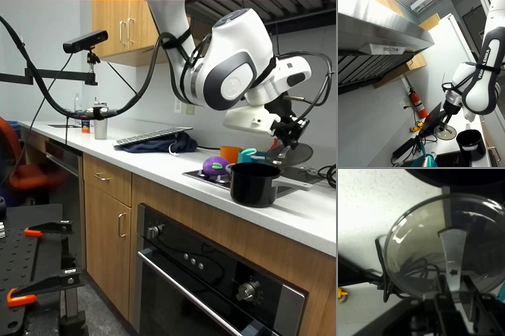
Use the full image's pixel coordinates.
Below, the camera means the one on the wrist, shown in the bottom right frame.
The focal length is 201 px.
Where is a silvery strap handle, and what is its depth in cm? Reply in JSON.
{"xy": [454, 245], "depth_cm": 16.2}
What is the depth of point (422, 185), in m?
0.254
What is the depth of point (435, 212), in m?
0.159
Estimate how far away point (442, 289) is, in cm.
14.1
